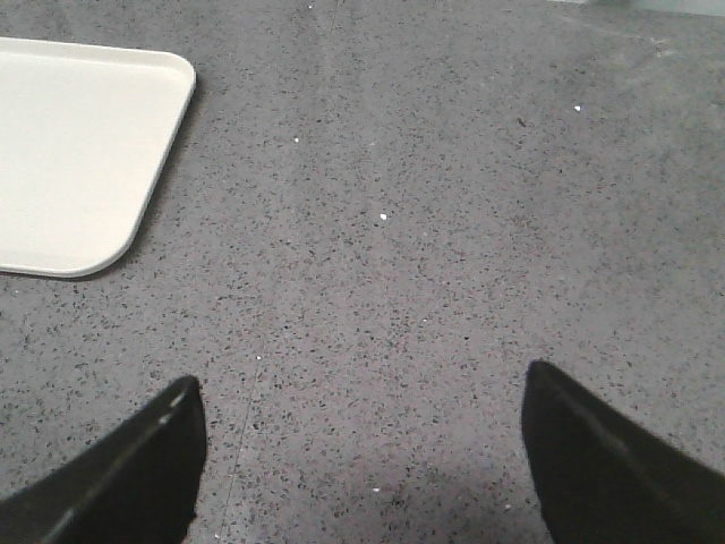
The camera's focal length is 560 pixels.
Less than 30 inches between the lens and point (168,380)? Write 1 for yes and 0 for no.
1
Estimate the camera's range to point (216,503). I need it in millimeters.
274
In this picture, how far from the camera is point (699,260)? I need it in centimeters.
37.4
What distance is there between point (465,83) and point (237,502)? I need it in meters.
0.366
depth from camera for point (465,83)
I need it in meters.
0.474
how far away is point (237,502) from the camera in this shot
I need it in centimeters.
27.5
